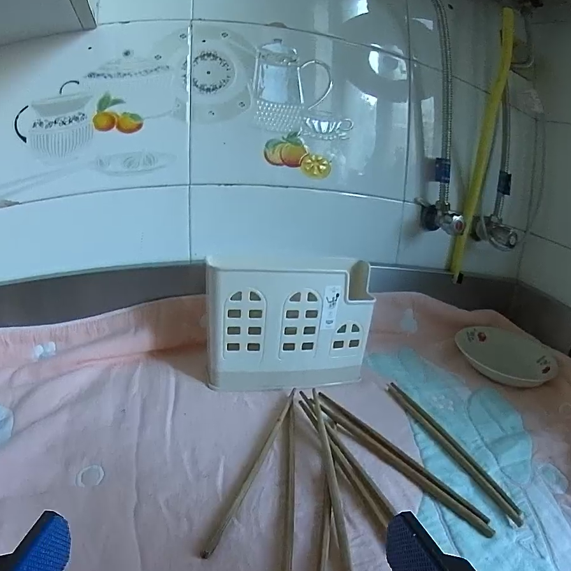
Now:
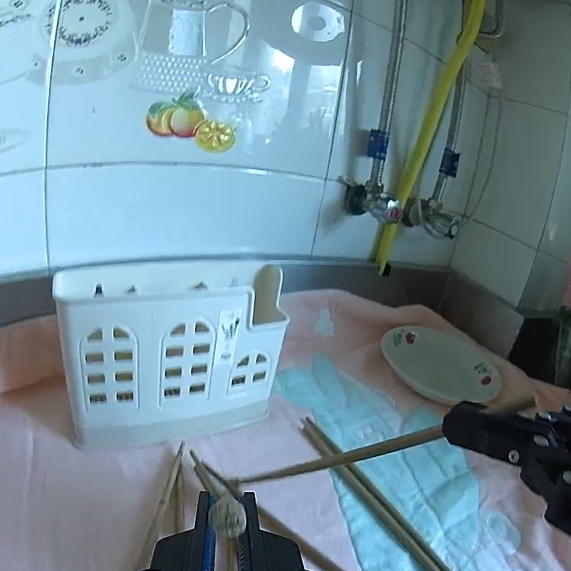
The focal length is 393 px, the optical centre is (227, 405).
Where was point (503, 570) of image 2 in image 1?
[551, 503]
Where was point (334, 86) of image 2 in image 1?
[404, 123]
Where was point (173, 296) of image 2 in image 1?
[293, 270]
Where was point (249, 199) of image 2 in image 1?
[344, 216]
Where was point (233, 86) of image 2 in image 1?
[326, 127]
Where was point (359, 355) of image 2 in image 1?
[437, 347]
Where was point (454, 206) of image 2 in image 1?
[513, 222]
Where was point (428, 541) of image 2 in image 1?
[486, 470]
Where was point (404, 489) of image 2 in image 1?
[467, 435]
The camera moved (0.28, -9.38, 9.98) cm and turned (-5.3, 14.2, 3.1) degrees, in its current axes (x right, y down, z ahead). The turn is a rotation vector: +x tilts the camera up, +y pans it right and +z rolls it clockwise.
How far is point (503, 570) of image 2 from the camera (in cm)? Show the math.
Match in image 1: (551, 503)
Lens distortion: too large to triangulate
Estimated depth ≈ 26.1 cm
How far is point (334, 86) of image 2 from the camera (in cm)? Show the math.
Match in image 1: (404, 123)
Lens distortion: too large to triangulate
Estimated depth ≈ 34.5 cm
